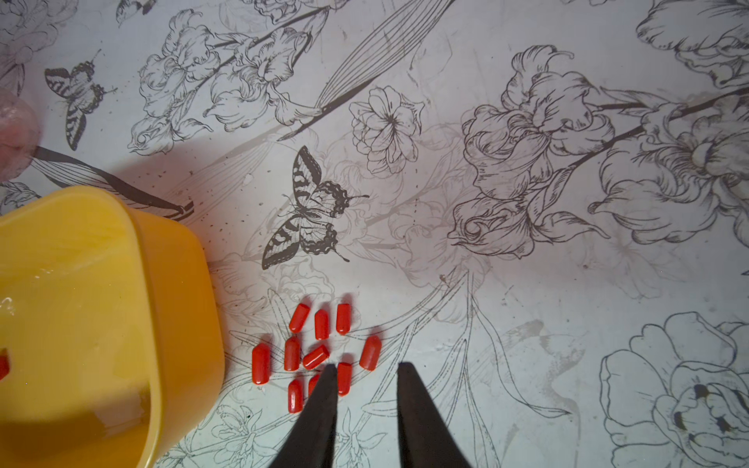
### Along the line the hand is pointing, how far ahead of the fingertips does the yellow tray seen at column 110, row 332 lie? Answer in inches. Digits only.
3.5

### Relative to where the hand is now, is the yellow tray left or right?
left

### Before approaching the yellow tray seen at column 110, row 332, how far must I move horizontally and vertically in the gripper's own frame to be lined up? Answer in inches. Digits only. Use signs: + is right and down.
-8.2, 3.0

